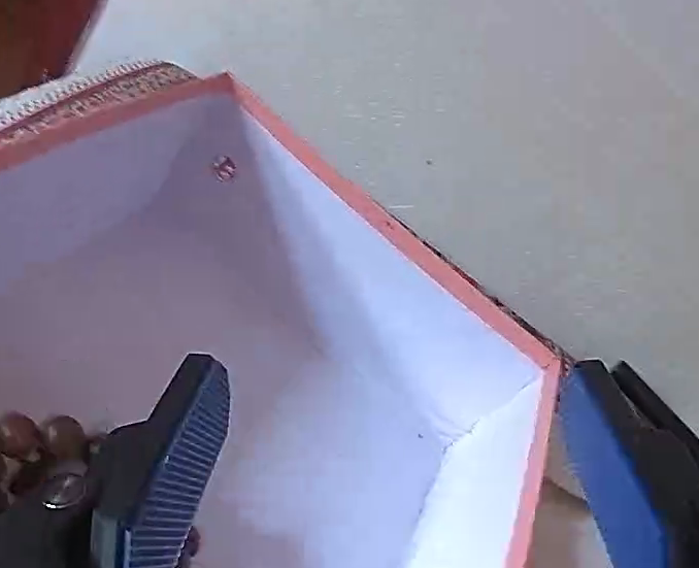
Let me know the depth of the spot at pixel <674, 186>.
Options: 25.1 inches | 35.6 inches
25.1 inches
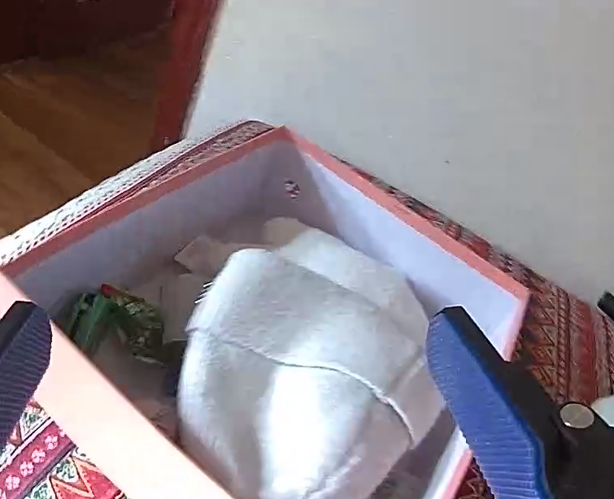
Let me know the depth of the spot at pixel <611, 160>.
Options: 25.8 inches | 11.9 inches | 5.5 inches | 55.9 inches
25.8 inches
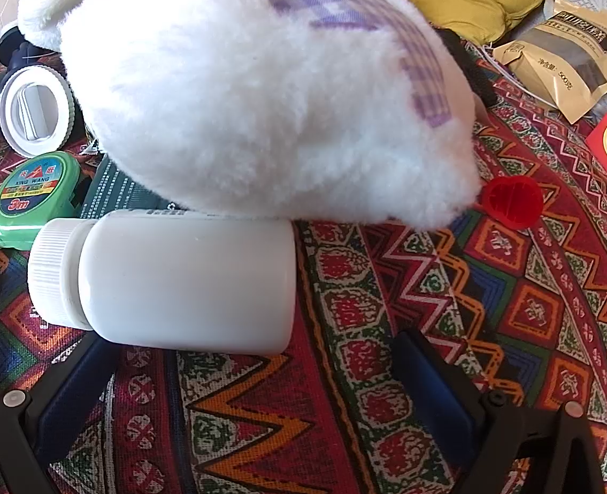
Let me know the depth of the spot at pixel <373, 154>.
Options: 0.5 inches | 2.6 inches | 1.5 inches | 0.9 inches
2.6 inches
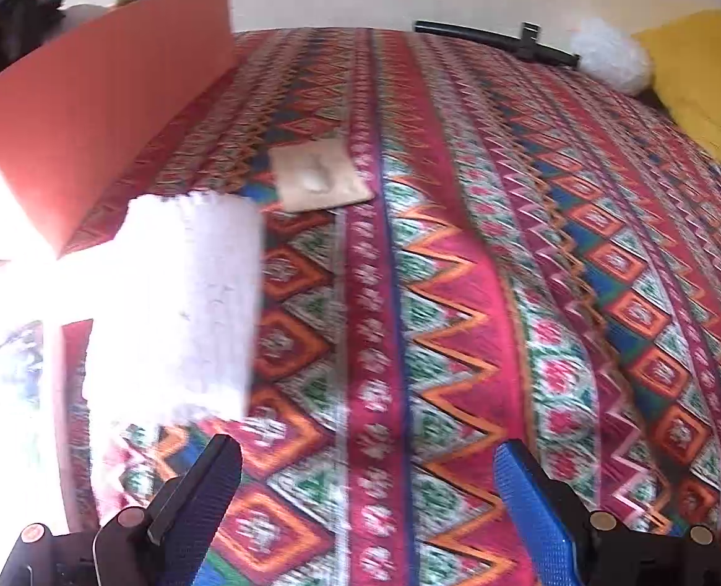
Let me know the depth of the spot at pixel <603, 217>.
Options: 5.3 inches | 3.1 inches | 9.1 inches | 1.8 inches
9.1 inches
